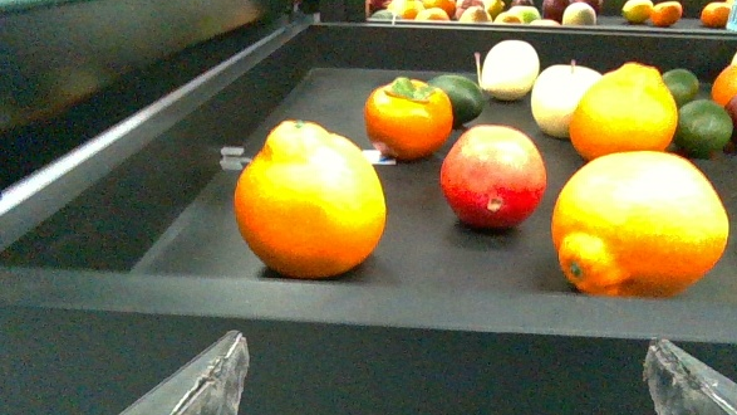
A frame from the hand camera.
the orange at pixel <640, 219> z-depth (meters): 0.250
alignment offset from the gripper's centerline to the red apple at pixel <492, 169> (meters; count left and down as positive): [-0.054, 0.054]
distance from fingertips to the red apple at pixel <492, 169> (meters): 0.252
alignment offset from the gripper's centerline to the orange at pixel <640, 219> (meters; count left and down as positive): [-0.112, 0.044]
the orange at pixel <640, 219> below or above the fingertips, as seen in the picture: above
